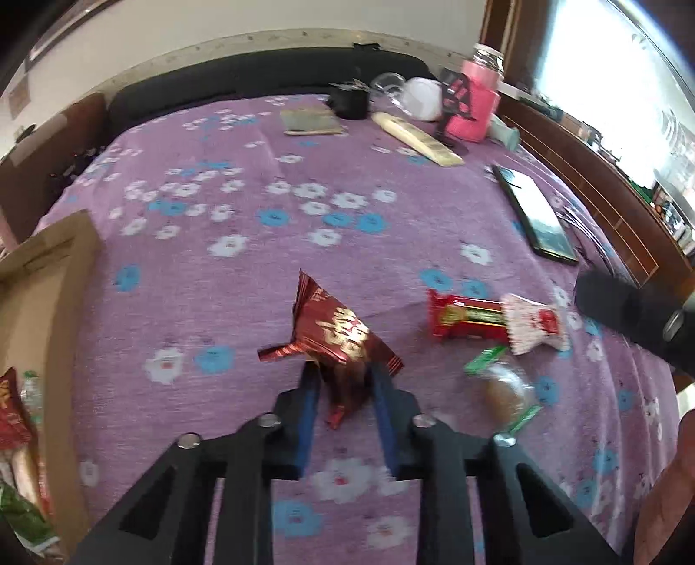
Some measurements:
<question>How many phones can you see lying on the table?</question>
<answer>I can see one phone on the table.</answer>
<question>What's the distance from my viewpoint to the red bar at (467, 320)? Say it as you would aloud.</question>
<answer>fourteen centimetres</answer>
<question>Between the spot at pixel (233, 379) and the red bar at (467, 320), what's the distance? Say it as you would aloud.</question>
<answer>thirteen centimetres</answer>
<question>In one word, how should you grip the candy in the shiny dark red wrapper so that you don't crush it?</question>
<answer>Gently.</answer>
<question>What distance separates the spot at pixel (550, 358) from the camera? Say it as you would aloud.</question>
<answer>fifteen centimetres</answer>
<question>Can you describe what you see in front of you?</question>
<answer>My black gripper is over a table with a purple floral tablecloth, with wrapped candies in front of me, an open box on the left, and a phone and a pink bottle farther back.</answer>
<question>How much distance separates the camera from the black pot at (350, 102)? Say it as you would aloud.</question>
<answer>thirty-four centimetres</answer>
